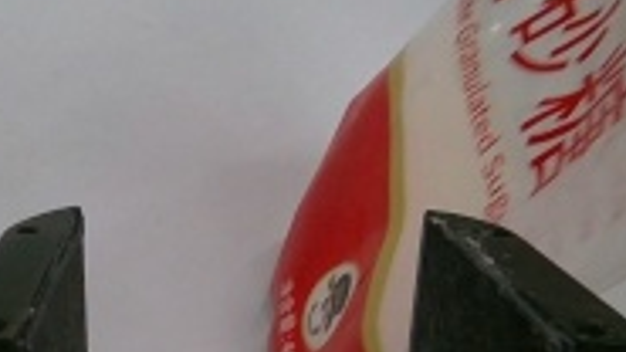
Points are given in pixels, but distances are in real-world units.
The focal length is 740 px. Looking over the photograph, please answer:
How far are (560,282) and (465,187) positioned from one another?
0.211ft

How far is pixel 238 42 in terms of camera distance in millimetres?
279

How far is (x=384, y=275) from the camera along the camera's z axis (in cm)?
15.8

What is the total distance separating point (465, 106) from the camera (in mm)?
163

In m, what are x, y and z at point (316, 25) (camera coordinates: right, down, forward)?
(0.000, -0.059, 0.304)

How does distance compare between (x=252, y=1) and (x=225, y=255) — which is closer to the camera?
(x=225, y=255)

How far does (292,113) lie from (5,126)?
0.101m

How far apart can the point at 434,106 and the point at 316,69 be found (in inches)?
4.79

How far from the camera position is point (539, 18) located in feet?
0.514

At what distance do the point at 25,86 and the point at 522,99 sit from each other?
15.0cm

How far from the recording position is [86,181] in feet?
0.696

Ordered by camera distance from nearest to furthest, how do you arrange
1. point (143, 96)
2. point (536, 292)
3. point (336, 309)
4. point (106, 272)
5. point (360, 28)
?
point (536, 292) → point (336, 309) → point (106, 272) → point (143, 96) → point (360, 28)

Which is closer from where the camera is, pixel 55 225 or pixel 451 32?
pixel 55 225

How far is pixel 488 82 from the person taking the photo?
0.160 meters

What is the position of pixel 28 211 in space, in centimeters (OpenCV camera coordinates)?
(-8.0, 1.0, 19.8)

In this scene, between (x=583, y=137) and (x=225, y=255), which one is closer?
(x=583, y=137)

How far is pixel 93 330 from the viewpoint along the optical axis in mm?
184

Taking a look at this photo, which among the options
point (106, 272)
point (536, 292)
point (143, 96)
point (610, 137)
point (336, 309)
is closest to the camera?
point (536, 292)

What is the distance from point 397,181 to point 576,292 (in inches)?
3.48

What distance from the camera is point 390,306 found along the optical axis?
5.95 inches

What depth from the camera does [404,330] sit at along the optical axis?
5.70 inches

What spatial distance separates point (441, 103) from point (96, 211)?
100 mm

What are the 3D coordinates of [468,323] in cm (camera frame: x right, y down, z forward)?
(1.9, 1.8, 9.3)
